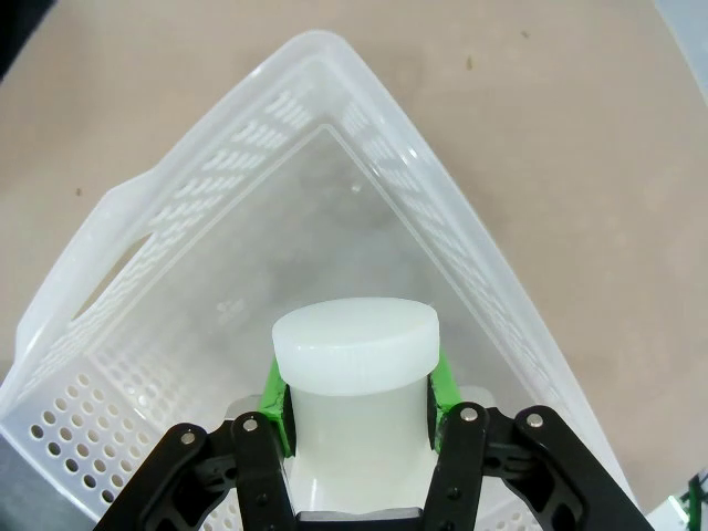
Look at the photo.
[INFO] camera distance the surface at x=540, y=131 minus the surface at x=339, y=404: 5 cm
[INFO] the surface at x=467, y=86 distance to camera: 16 cm
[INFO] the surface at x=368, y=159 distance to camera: 16 cm
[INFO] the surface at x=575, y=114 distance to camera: 16 cm
